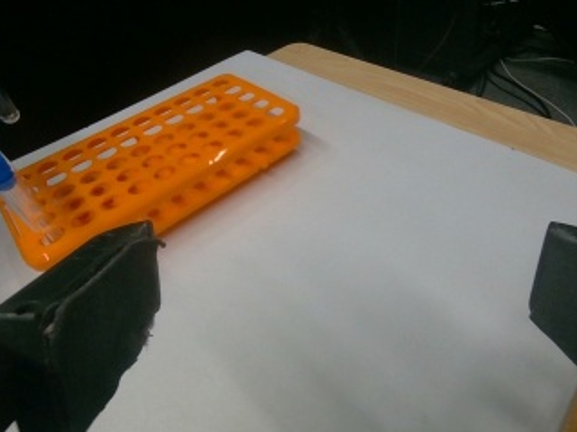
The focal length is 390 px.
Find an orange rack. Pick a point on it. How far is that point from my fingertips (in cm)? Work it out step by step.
Where the fingertips would meet: pixel (334, 238), depth: about 11.2 cm
Orange rack: pixel (146, 170), depth: about 31.3 cm
Forward = object depth - fingertip depth = 31.3 - 11.2 = 20.1 cm
Right of the fingertips: about -13.4 cm
Down from the fingertips: about -4.3 cm
Straight-line distance = sqrt(forward^2 + right^2 + down^2) = sqrt(20.1^2 + (-13.4)^2 + (-4.3)^2) = 24.5 cm
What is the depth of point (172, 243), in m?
0.320
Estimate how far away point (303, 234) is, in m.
0.310
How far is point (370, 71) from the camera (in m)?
0.529
